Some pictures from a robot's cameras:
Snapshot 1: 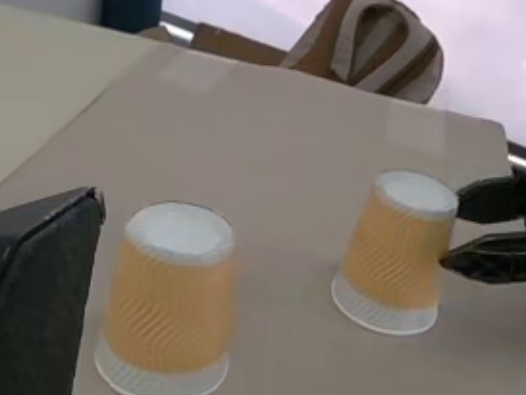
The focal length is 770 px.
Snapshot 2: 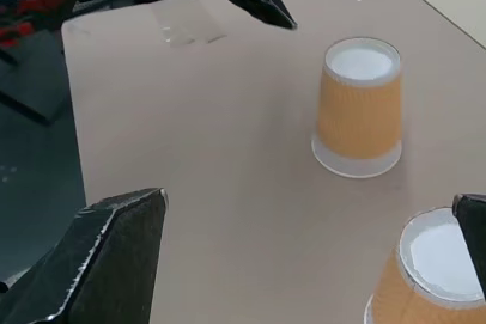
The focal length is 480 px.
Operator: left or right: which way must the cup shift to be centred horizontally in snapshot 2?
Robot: left
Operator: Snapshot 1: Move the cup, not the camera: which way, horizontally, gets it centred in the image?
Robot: left
